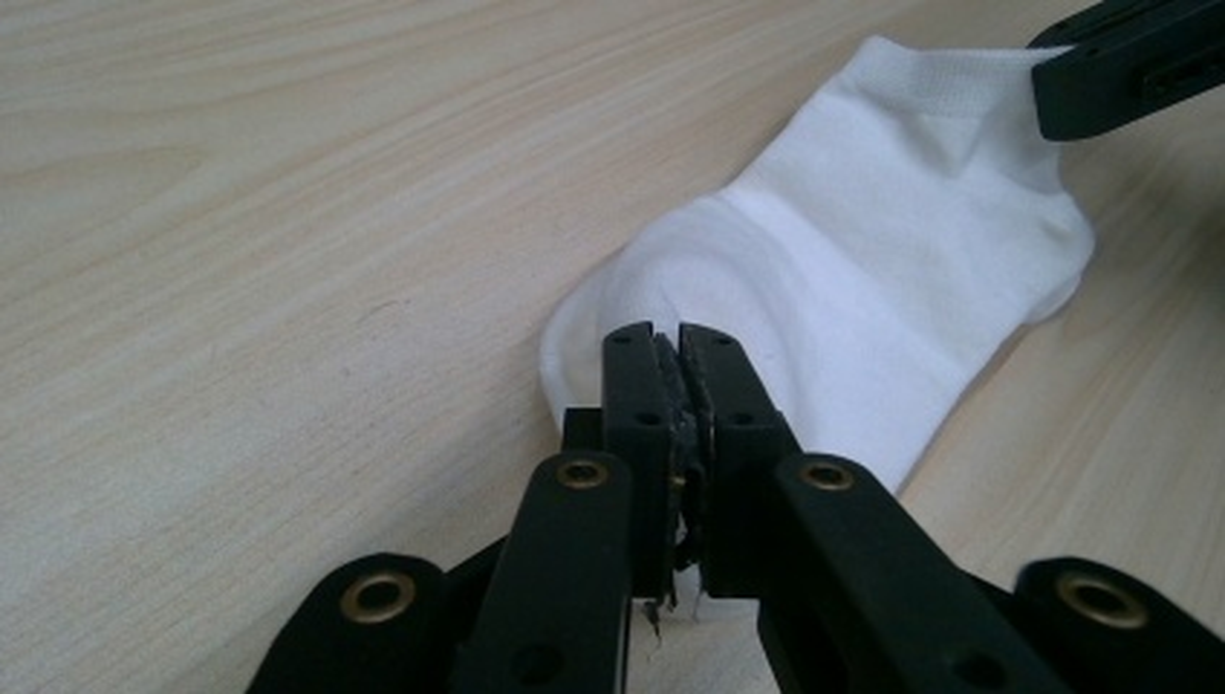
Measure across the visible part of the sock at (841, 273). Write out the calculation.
Physical span: about 8.2 cm
Edge pixels: (749, 166), (952, 403)
Span in pixels = sqrt((952 - 749)^2 + (403 - 166)^2) = 312 px
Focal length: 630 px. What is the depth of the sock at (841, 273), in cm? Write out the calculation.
Depth = focal length * physical span / span in pixels = 630 * 8.2 / 312 = 16.6 cm
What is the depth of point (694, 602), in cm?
10.8
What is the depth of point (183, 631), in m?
0.101
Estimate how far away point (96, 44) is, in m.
0.155
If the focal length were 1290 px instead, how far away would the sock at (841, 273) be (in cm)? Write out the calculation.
Depth = focal length * physical span / span in pixels = 1290 * 8.2 / 312 = 33.9 cm
